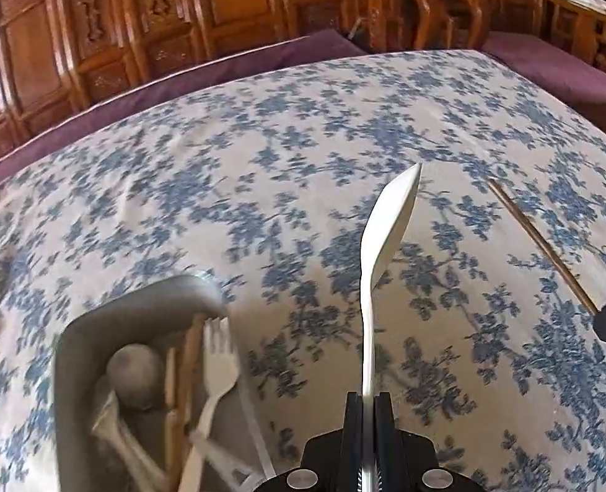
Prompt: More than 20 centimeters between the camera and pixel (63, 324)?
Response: Yes

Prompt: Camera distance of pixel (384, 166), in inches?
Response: About 14.4 inches from the camera.

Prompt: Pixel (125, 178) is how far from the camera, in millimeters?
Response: Roughly 429 millimeters from the viewpoint.

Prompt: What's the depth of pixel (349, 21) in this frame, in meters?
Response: Estimated at 1.082 meters.

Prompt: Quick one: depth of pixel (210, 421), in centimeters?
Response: I'd estimate 20.0 centimeters.

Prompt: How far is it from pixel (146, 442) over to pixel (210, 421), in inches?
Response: Somewhere around 2.1 inches.

